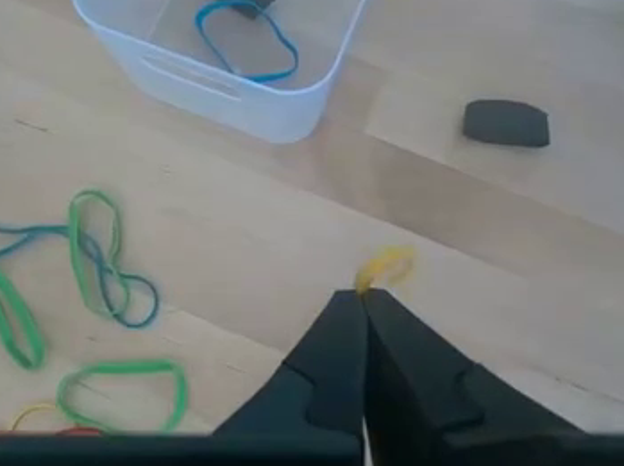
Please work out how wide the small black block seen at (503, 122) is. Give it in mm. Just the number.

25

